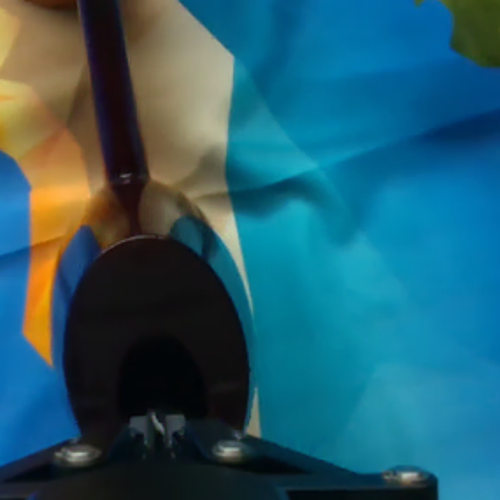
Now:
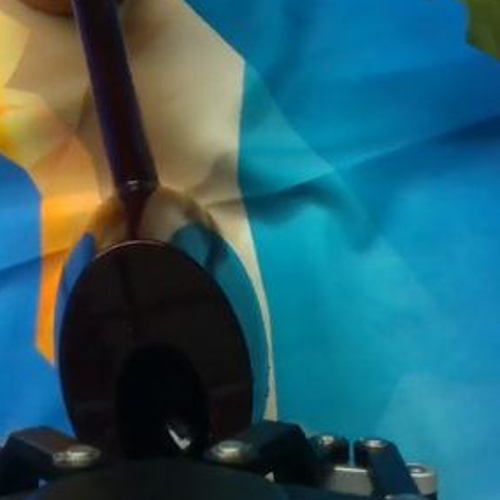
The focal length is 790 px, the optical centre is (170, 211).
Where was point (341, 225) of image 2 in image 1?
[323, 219]
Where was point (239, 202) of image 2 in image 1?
[225, 196]
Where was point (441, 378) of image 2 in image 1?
[414, 367]
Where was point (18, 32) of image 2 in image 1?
[8, 23]
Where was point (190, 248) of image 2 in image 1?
[188, 242]
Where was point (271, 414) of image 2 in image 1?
[255, 402]
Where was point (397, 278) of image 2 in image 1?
[375, 271]
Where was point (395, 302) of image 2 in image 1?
[373, 294]
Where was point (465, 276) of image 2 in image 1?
[440, 270]
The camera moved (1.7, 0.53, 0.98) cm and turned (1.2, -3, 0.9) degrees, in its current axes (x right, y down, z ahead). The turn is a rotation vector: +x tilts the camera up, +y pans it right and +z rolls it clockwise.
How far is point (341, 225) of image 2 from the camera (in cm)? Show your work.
Match in image 1: (323, 219)
Lens distortion: small
Without the rotation = (323, 219) rotated by (-1.2, 3, -0.9) degrees = (367, 233)
Disparity in x = 367 - 341 = 26 px
Pixels from centre = 367 - 170 = 197 px
Depth = (focal length * move right - pixels from centre * move ahead) / disparity = (790 * 1.7 - 197 * 0.98) / 26 = (1343 - 193.06) / 26 = 1149.94 / 26 = 44.2 cm
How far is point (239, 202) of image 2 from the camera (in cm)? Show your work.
Match in image 1: (225, 196)
Lens distortion: small
Without the rotation = (225, 196) rotated by (-1.2, 3, -0.9) degrees = (267, 211)
Disparity in x = 267 - 239 = 28 px
Pixels from centre = 267 - 170 = 97 px
Depth = (focal length * move right - pixels from centre * move ahead) / disparity = (790 * 1.7 - 97 * 0.98) / 28 = (1343 - 95.06) / 28 = 1247.94 / 28 = 44.6 cm
